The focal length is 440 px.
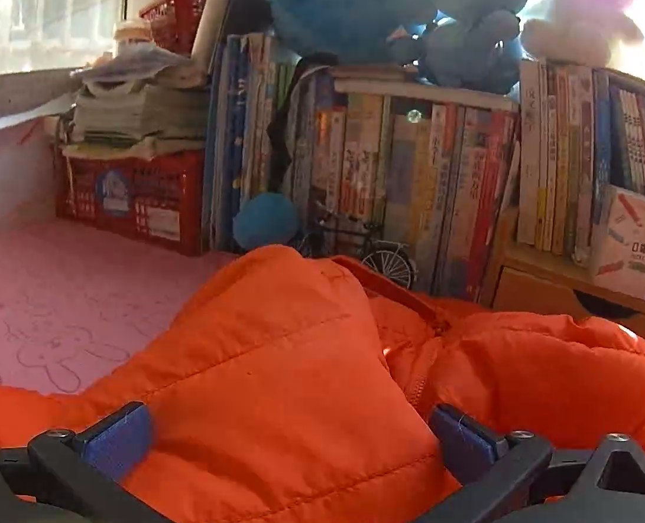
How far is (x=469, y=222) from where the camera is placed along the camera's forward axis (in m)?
0.46

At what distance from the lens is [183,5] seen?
19.88 inches

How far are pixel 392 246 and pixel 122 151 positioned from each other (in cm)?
33.9

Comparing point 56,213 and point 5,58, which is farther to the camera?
point 56,213

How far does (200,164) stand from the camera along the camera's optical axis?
1.763 feet

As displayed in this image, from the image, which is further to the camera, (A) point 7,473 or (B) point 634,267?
(B) point 634,267

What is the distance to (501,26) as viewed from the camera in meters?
0.37

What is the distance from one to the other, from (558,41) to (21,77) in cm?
81.1

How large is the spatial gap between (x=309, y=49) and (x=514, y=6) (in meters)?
0.24

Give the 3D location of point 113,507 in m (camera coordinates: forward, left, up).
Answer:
(0.058, 0.034, -0.040)

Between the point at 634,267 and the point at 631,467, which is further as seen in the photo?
the point at 634,267

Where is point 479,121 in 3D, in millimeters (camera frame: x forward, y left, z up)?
(421, -161, 146)

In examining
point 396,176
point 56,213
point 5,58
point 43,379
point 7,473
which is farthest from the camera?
point 56,213

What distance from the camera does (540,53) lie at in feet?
1.32

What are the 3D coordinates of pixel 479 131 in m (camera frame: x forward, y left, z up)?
(0.424, -0.162, 0.136)

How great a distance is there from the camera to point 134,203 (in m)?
0.61

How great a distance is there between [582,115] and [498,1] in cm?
14.5

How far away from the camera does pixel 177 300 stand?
452mm

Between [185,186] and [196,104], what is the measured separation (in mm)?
112

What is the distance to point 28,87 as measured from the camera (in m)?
0.62

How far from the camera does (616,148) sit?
38.2cm

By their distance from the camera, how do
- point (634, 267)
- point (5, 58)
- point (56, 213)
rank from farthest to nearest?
point (56, 213), point (5, 58), point (634, 267)

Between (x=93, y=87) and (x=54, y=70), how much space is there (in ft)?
0.61
